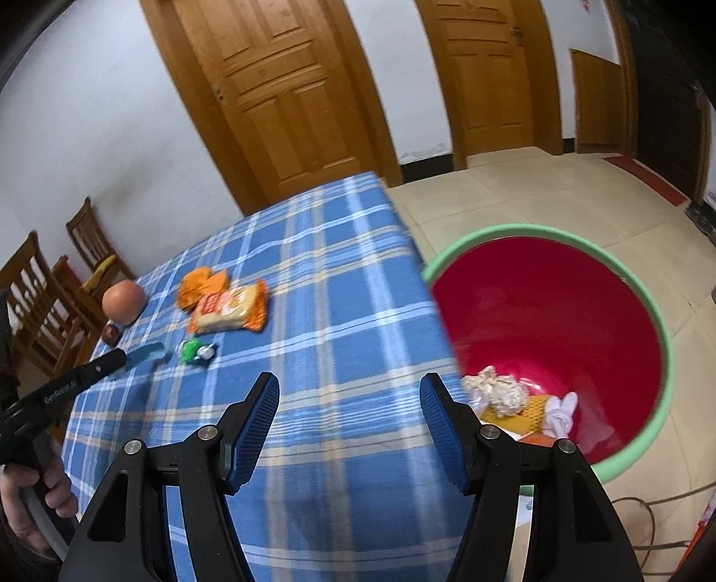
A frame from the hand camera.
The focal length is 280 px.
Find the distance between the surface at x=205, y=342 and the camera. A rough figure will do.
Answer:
23 centimetres
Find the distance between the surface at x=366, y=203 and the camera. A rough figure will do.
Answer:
30 centimetres
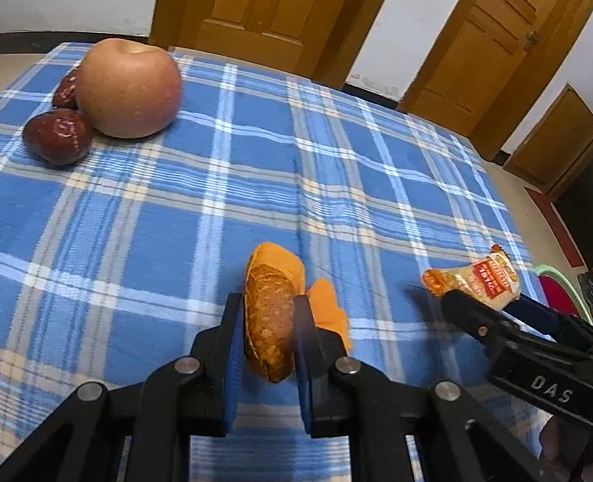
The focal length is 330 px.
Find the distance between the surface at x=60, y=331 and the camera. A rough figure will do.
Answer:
11 centimetres
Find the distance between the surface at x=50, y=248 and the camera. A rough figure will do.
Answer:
13 centimetres
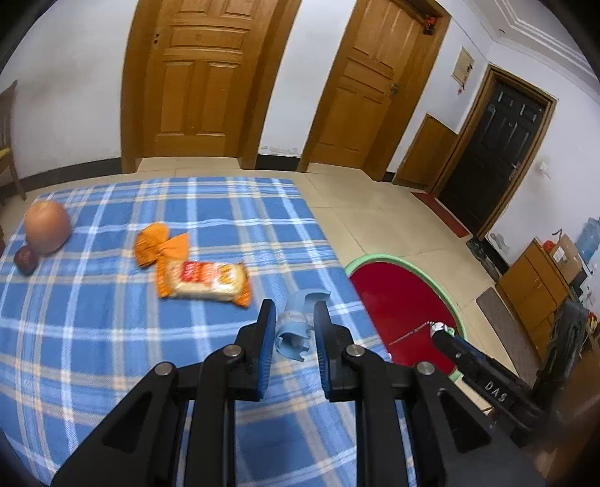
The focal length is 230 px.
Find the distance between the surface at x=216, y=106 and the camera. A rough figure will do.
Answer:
134 centimetres
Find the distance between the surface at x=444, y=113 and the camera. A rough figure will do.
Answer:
175 centimetres
